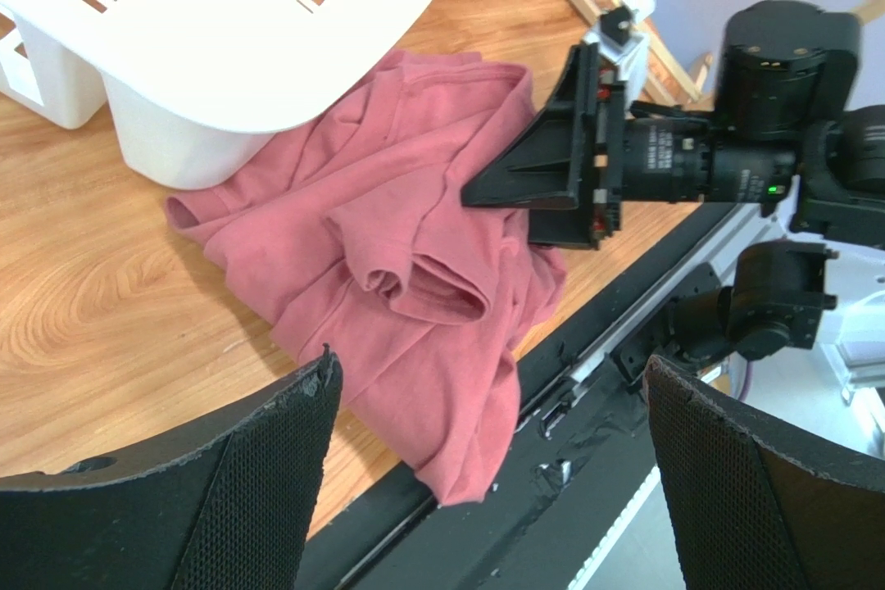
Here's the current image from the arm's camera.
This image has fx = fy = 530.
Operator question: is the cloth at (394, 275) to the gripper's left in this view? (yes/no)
yes
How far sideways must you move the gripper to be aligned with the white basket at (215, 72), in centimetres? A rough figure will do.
left by 10 cm
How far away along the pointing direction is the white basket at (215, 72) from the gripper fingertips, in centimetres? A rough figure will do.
approximately 10 cm
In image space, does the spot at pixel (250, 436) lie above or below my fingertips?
below
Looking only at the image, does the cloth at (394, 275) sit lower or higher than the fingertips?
higher
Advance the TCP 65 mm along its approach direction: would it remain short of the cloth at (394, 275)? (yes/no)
yes
